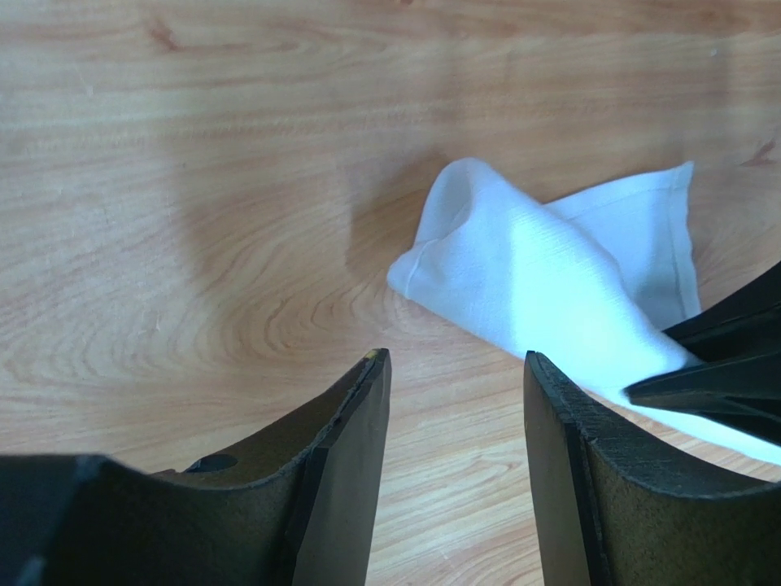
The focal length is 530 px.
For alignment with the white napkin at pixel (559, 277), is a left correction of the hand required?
No
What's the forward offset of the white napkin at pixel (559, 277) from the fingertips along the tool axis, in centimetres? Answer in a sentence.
The axial distance from the jaws to the white napkin at pixel (559, 277) is 4.7 cm.
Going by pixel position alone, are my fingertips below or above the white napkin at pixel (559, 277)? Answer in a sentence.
The fingertips appear below the white napkin at pixel (559, 277) in the photo.
